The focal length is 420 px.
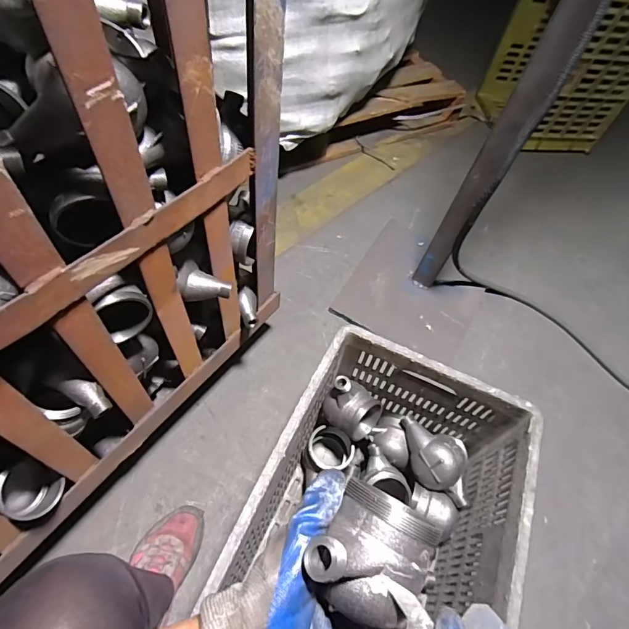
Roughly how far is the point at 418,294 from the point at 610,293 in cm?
53.0

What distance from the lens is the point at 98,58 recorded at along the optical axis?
305 mm

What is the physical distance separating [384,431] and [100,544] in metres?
0.501

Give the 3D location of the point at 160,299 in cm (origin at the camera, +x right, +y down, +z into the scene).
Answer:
(-19.5, -1.9, 53.1)

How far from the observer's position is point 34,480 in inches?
23.19

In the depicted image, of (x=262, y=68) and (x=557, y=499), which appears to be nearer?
(x=262, y=68)

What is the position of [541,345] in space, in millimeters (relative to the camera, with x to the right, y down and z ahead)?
(538, 74, 998)

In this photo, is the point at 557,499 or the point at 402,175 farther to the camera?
the point at 402,175

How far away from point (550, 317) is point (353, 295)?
1.661ft

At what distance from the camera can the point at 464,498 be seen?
0.680m

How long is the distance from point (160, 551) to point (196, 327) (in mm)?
345

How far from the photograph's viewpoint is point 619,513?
0.793 meters

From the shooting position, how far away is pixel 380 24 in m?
0.984

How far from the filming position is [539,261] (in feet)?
3.842

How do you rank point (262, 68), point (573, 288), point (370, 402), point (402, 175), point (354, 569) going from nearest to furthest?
point (354, 569)
point (262, 68)
point (370, 402)
point (573, 288)
point (402, 175)

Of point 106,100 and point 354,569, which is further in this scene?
point 106,100

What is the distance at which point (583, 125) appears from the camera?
135.8 cm

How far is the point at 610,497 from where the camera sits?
81.2 centimetres

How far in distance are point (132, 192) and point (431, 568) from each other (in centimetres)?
71.0

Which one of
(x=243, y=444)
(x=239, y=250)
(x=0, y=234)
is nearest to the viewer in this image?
(x=0, y=234)

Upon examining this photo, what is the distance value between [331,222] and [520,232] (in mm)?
545

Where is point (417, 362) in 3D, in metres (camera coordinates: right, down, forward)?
(0.154, 0.072, 0.632)

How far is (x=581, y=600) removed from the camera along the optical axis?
714 millimetres
